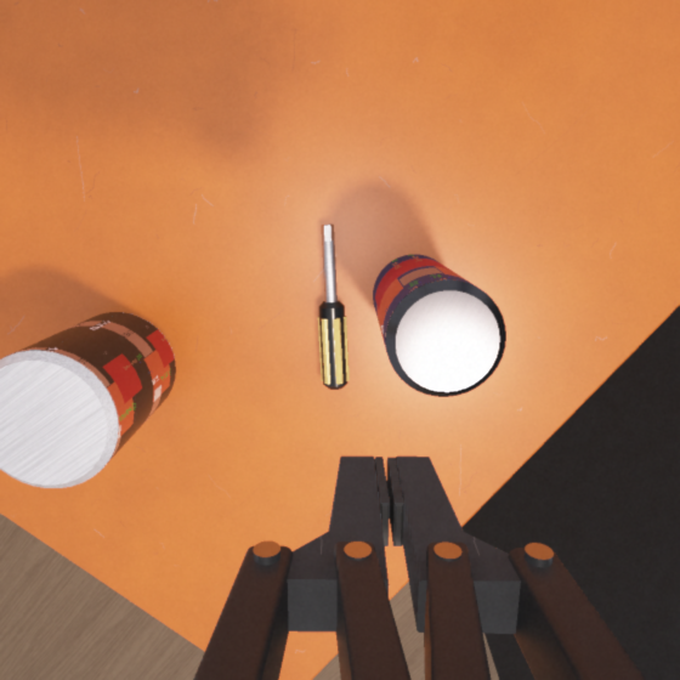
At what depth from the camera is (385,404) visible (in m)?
0.398

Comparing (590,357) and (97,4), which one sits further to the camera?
(590,357)

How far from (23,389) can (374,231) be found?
219mm

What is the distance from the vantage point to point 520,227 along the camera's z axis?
0.369 m

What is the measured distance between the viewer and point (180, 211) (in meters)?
0.369

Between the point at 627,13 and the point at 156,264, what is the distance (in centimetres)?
32.5

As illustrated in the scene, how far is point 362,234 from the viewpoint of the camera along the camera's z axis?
1.219 feet

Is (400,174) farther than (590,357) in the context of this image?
No

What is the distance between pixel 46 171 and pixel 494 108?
0.283 metres

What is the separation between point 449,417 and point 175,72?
28.3cm

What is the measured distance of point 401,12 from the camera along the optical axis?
34.1 cm

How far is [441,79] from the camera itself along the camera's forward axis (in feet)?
1.146

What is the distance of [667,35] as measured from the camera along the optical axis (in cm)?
34.3

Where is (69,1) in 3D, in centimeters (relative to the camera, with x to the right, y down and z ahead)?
(-16.0, -20.0, 34.2)

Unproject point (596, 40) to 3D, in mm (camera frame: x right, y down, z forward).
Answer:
(153, -178, 344)

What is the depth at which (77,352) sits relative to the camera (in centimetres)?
29.1
